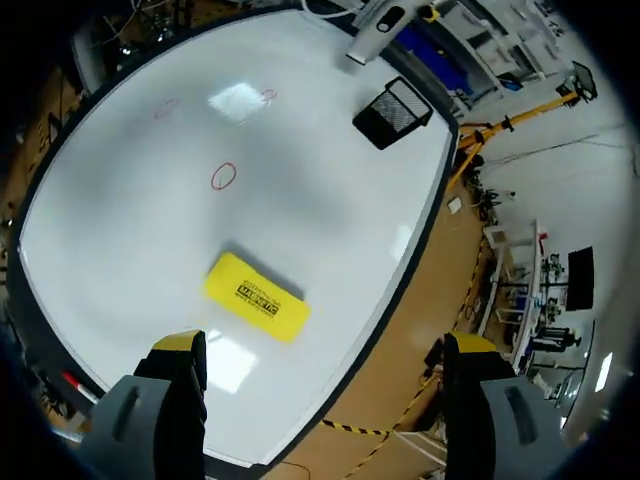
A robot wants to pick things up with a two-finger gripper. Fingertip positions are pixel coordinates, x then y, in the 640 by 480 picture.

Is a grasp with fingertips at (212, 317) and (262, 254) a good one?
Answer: Yes

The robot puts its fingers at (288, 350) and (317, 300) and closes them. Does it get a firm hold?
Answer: No

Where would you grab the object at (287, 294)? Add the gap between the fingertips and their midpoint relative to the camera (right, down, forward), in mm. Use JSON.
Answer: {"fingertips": [[239, 324], [273, 271]], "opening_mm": 70, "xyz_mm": [-74, 58, 214]}

